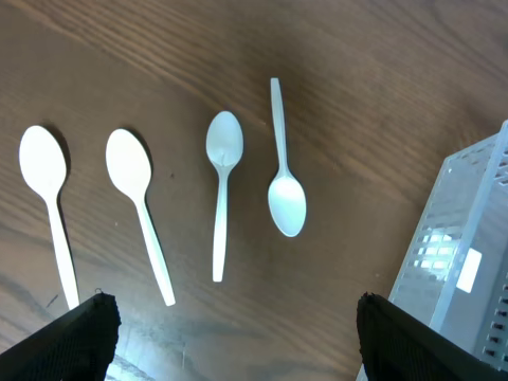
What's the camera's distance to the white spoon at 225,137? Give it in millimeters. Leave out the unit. 347
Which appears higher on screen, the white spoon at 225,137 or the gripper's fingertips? the white spoon at 225,137
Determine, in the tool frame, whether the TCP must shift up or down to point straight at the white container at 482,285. down
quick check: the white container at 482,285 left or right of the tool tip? right
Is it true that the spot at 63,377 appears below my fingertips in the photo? yes
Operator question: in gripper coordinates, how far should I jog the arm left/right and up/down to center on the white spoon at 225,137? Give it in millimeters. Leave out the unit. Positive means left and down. 8, 32
